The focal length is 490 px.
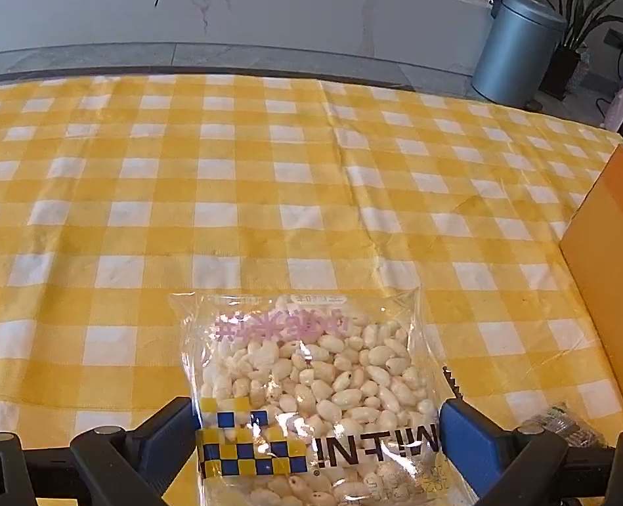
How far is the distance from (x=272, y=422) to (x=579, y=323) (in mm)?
315

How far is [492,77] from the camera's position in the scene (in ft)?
5.480

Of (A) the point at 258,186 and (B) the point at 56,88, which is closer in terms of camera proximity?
(A) the point at 258,186

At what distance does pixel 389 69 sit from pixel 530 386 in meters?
1.609

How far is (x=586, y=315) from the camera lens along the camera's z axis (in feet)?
1.181

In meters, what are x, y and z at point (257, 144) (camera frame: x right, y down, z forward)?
(-0.049, -0.100, 0.440)

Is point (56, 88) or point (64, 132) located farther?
point (56, 88)

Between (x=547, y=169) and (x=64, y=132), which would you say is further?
(x=547, y=169)

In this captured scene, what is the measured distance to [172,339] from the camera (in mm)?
282

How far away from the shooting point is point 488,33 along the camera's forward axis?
1693mm

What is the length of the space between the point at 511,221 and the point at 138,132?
35.2 cm

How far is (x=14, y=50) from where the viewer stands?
1.441 meters

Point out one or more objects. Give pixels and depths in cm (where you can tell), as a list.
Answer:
- clear puffed-snack bag (316, 402)
- yellow-and-white checked tablecloth (123, 220): 34.4 cm

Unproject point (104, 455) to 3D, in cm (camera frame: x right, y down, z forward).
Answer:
(-4.1, 3.9, 8.4)

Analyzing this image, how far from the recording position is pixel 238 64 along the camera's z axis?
5.013 feet

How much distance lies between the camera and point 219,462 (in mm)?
128

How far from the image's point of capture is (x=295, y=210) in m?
0.381

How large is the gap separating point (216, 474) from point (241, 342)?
42 millimetres
